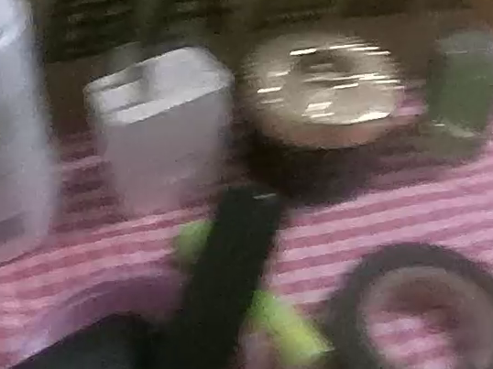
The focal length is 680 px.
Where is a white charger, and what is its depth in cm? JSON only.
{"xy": [162, 132], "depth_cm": 23.2}
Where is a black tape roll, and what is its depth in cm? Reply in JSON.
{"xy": [428, 333], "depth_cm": 22.6}
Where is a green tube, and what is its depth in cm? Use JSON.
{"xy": [286, 329], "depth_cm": 21.4}
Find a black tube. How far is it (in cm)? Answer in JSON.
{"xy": [217, 315], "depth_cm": 18.9}
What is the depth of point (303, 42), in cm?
25.4
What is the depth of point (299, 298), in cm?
23.4
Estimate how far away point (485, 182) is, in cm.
26.7
